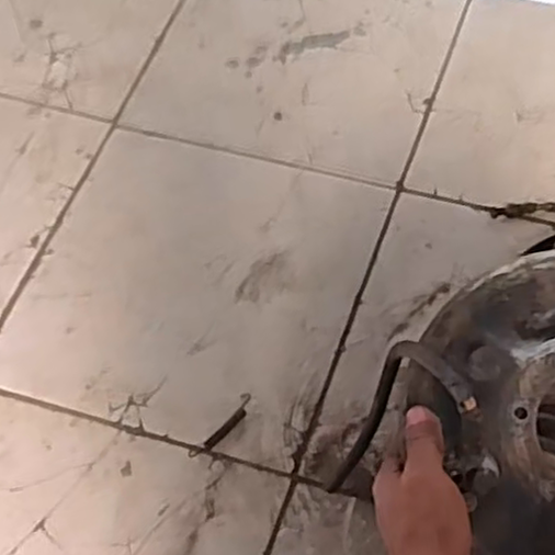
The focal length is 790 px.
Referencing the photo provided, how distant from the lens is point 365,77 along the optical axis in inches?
45.15

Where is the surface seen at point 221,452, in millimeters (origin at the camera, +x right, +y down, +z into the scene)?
(-62, 195, 869)

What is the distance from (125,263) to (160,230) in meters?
0.063

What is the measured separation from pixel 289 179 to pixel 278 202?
0.122 ft

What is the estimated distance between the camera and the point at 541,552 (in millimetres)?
478

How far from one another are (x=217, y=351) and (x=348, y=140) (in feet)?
1.124

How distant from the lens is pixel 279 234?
1.015 m

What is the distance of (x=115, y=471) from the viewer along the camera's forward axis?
879 mm

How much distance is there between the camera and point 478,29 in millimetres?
1176

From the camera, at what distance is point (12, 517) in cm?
86.4

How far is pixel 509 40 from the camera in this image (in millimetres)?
1159

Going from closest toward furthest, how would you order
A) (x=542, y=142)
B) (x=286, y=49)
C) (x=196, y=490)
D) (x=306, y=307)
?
(x=196, y=490) → (x=306, y=307) → (x=542, y=142) → (x=286, y=49)

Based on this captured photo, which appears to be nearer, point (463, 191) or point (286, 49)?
point (463, 191)

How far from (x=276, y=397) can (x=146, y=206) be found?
335 mm

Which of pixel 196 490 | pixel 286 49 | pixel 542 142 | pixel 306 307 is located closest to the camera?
pixel 196 490

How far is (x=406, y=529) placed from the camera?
0.450m

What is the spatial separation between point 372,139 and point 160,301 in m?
0.352

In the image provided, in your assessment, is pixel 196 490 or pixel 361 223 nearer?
pixel 196 490

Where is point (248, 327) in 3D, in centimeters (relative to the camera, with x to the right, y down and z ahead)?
(-3.3, 6.2, 95.0)

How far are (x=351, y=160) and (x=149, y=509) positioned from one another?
51.2cm

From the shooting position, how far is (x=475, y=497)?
48.9 cm

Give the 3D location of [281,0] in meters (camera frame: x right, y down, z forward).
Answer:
(0.011, -0.393, 1.246)
